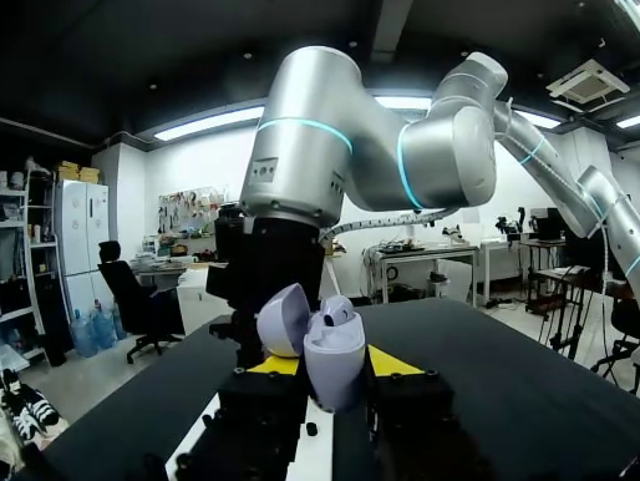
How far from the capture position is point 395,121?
0.779 ft

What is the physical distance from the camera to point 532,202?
9.532 feet

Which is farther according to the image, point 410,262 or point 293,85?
point 410,262

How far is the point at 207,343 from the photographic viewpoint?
49.7 cm

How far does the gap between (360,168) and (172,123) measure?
375.4 centimetres

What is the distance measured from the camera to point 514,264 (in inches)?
116.84

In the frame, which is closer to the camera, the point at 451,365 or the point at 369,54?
the point at 451,365

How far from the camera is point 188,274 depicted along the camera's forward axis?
2.105 metres

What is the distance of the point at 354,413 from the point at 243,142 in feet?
11.566

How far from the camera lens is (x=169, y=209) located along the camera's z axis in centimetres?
330.7

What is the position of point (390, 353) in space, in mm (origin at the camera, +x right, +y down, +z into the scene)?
(117, 191, 405)

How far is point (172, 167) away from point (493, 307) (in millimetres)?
4630

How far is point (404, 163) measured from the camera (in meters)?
0.226

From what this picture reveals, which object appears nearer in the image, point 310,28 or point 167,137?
point 310,28

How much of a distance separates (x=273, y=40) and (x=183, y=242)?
2.786 metres

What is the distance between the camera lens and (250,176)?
8.62 inches

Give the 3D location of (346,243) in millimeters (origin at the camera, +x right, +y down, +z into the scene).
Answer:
(318, 37, 3127)
